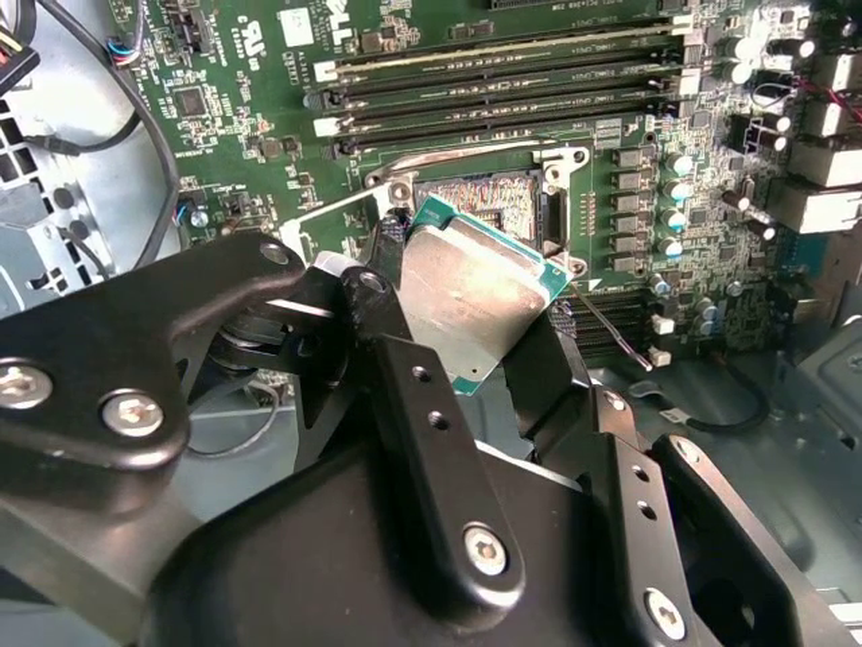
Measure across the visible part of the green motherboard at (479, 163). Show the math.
Real size ≈ 27.7 cm
Edges: (175, 151), (773, 176)
Size in the image = √((773 − 175)² + (176 − 151)²) = 599 px
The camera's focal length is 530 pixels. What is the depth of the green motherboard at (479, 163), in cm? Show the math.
Distance from the camera = focal length × real size ÷ size in the image = 530 × 27.7 ÷ 599 = 24.5 cm
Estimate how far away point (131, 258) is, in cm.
28.0
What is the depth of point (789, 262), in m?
0.264
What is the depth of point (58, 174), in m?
0.254
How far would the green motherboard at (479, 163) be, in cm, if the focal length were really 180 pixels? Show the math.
Distance from the camera = focal length × real size ÷ size in the image = 180 × 27.7 ÷ 599 = 8.3 cm
